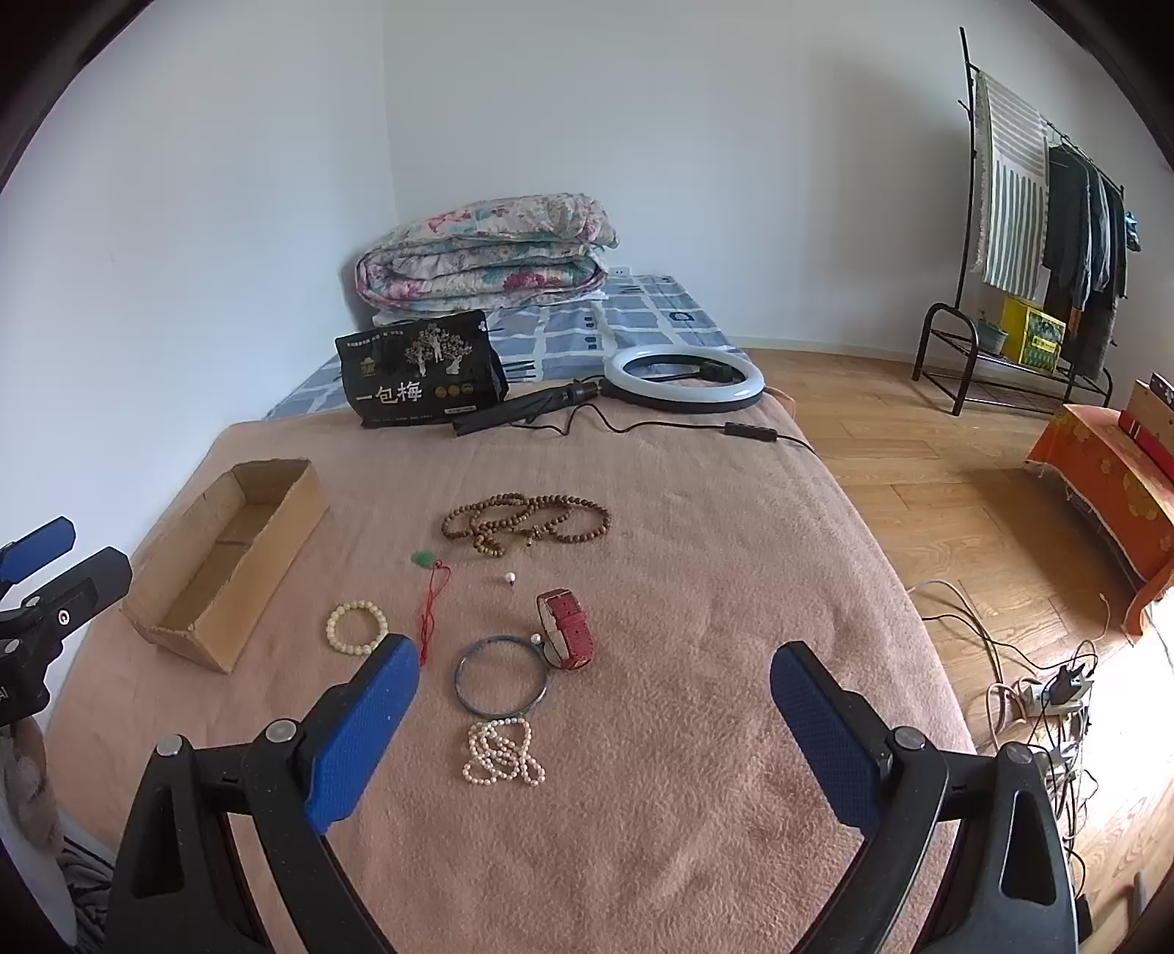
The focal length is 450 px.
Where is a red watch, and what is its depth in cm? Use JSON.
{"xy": [564, 621], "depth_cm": 28.3}
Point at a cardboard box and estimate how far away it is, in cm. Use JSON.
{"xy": [205, 581], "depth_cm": 37.2}
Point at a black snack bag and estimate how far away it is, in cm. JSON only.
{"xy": [430, 369], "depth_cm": 56.8}
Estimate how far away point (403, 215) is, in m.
1.339
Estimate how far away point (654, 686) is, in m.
0.295
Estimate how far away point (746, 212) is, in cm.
136.5
